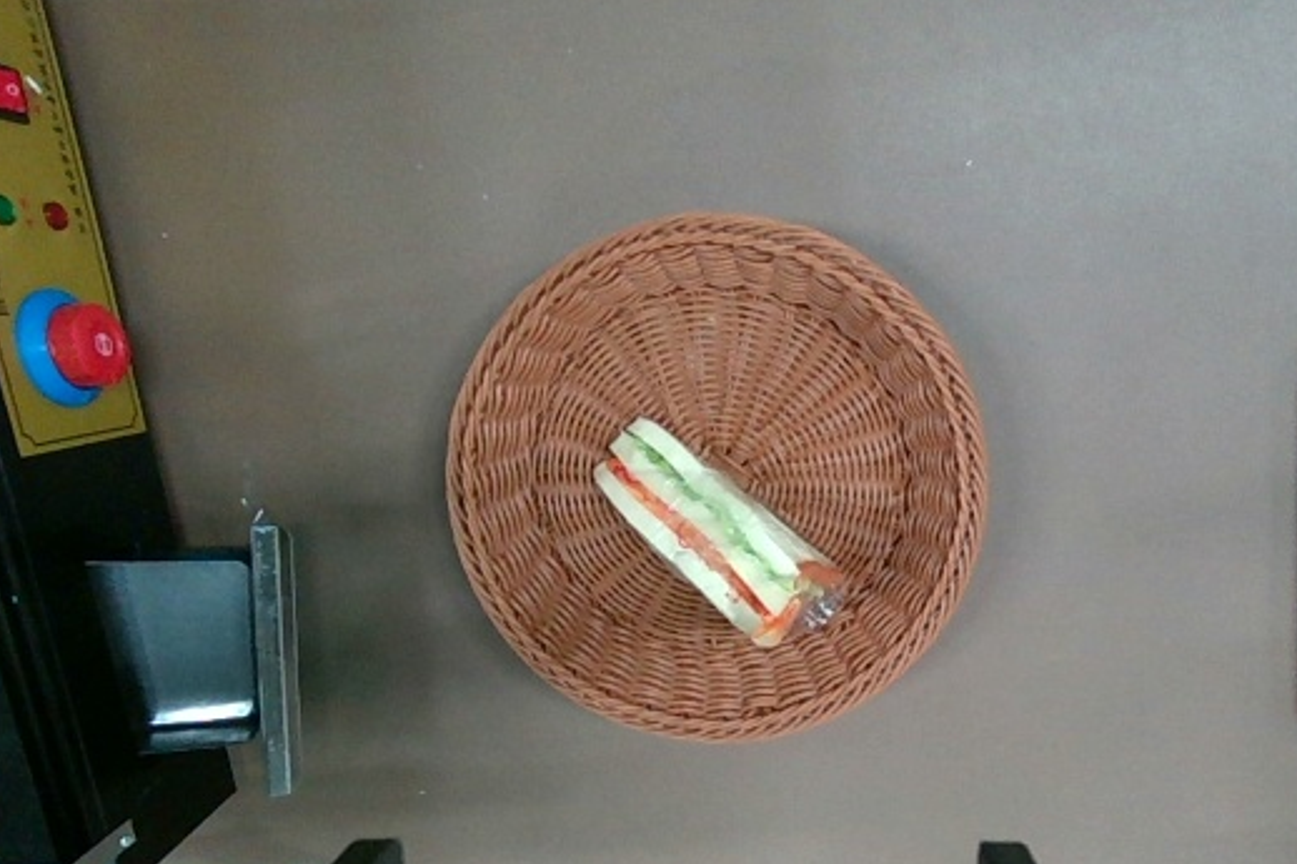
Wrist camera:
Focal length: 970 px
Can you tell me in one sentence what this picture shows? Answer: A wrapped sandwich lies in a round brown wicker basket on a grey surface, with part of a machine with a gold control panel at the left.
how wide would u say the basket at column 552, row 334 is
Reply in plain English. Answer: The basket at column 552, row 334 is approximately 29.0 centimeters in width.
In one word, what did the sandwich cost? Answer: Unknown
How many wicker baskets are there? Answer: Just one.
